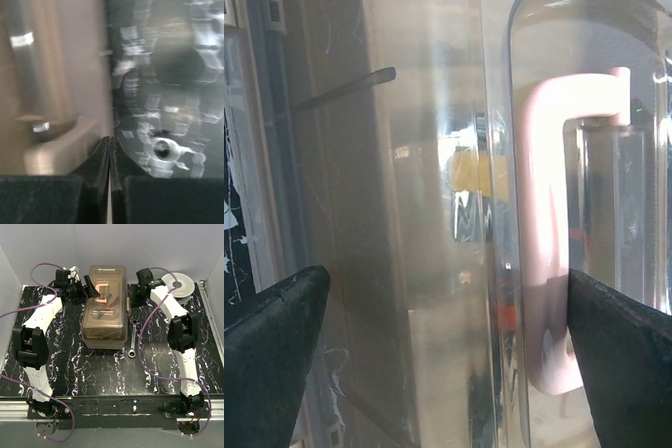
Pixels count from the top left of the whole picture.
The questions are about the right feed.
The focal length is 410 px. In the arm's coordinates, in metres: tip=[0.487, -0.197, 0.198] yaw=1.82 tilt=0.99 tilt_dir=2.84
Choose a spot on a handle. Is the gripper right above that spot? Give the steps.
Handle: pixel (547, 232)
Where the gripper would land: (443, 276)
Offset right in the picture ≈ 0.020 m
Offset up in the picture ≈ 0.018 m
Picture right, in the arm's axes = (cos(yaw), sin(yaw)) = (cos(1.82), sin(1.82)) = (-0.247, 0.969)
Picture up, in the arm's axes = (-sin(yaw), cos(yaw)) = (-0.969, -0.247)
Move = offset right * picture right + offset up * picture up = 0.020 * (-0.247, 0.969) + 0.018 * (-0.969, -0.247) = (-0.022, 0.015) m
New position = tip + move = (0.487, -0.197) + (-0.022, 0.015) = (0.465, -0.182) m
Length of the move = sqrt((-0.022)^2 + 0.015^2) = 0.027 m
Lined up (within 0.02 m)? 0.027 >= 0.02, so no
